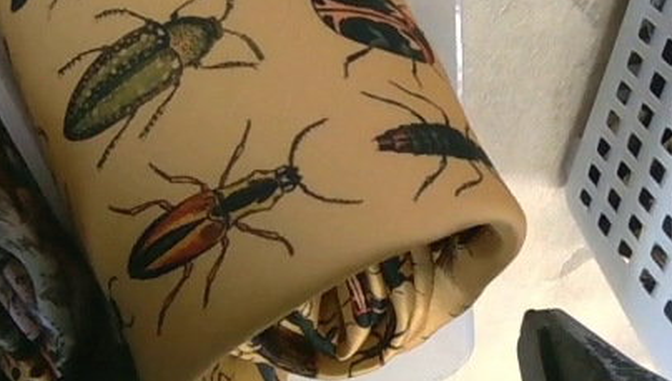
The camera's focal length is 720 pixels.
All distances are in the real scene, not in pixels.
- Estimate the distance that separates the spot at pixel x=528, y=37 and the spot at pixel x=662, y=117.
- ~4.7 centimetres
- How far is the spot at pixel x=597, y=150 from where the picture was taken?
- ~23.4 centimetres
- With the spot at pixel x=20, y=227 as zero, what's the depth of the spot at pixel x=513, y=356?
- ~23.6 centimetres
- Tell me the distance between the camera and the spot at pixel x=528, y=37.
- ~21.5 centimetres
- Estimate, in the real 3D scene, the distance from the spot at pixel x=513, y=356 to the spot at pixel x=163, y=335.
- ~26.7 centimetres
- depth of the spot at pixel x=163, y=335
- ~9.3 centimetres
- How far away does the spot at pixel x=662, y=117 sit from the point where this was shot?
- ~19.8 centimetres
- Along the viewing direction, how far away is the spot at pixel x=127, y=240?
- ~9.6 centimetres
